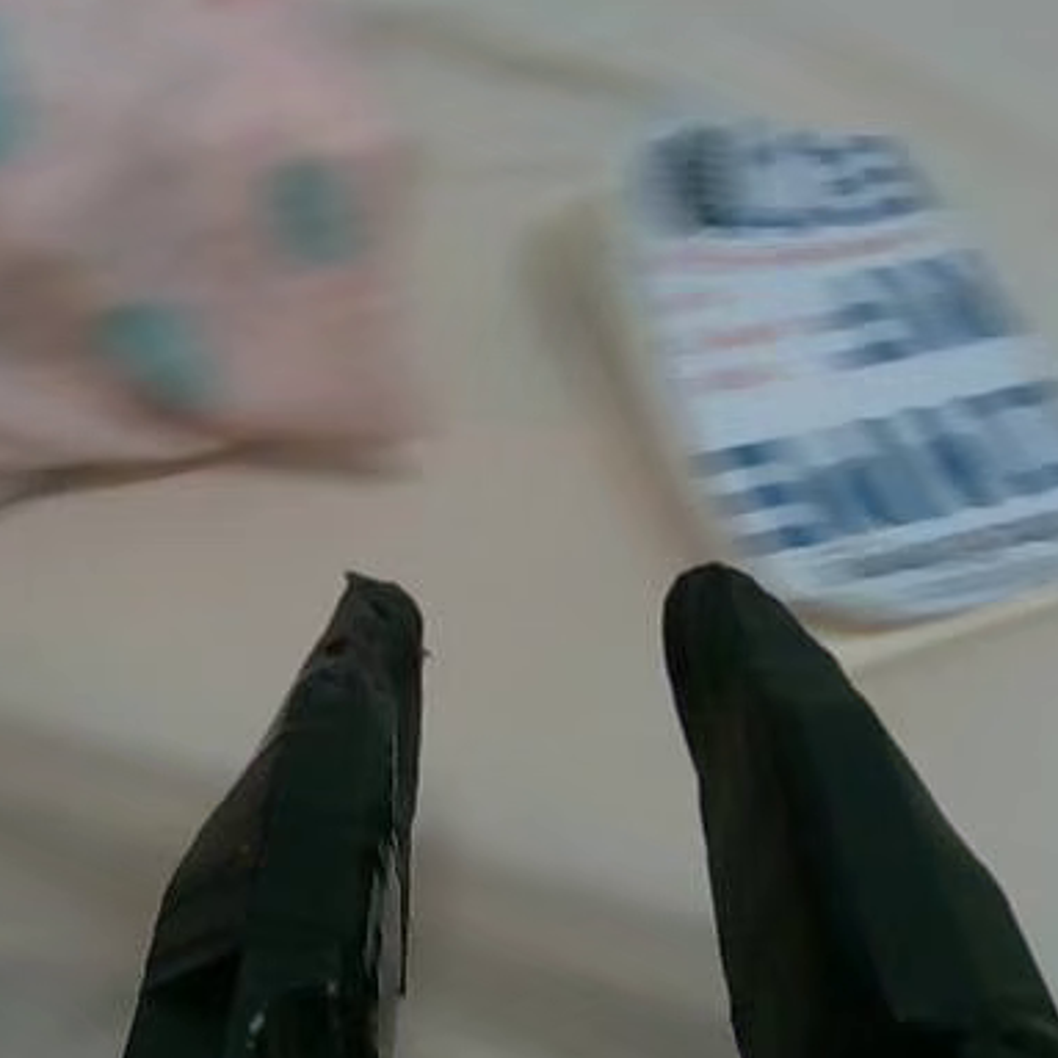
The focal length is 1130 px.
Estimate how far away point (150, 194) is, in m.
0.30
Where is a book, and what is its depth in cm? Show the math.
Position in the image: (866, 390)
Edges: (671, 131), (992, 607)
Apparent size = √((992 − 671)² + (607 − 131)²) = 574 px
Real size ≈ 18.4 cm
Distance from the camera = focal length × real size / apparent size = 1130 × 18.4 / 574 = 36.2 cm
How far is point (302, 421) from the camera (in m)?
0.34
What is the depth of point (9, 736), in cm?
35.0
